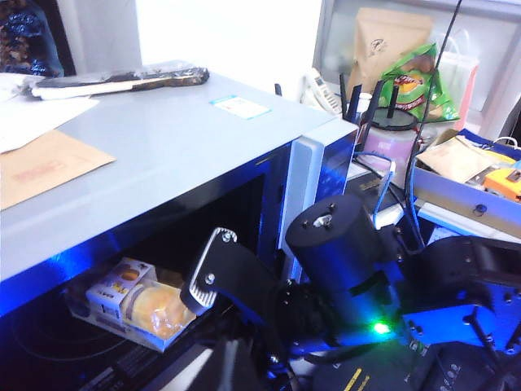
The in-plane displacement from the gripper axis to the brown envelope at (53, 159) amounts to 6.5 in to the left and 1.5 in down.
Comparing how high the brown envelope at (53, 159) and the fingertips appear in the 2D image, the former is higher.
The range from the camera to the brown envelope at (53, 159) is 11.7 in.
